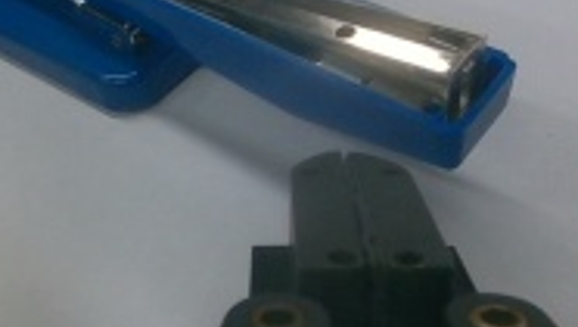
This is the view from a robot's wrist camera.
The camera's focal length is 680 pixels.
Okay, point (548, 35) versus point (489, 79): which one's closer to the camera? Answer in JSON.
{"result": "point (489, 79)"}
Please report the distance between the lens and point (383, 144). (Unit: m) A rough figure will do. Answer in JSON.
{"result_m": 0.13}
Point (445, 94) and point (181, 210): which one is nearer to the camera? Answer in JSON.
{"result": "point (445, 94)"}
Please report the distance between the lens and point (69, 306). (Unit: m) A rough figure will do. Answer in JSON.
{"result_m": 0.14}
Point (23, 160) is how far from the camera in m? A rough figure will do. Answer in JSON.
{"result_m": 0.17}
